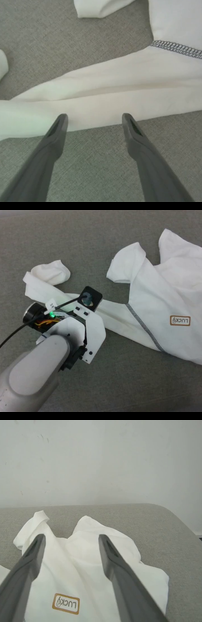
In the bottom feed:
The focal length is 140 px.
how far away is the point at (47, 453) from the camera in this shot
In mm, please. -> 482 mm.
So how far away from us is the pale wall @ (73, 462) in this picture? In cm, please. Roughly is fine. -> 52 cm.
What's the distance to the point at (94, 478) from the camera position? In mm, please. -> 573 mm.
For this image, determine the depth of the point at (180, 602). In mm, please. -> 259 mm.
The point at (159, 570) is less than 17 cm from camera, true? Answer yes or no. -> No.
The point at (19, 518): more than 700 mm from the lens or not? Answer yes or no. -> No.
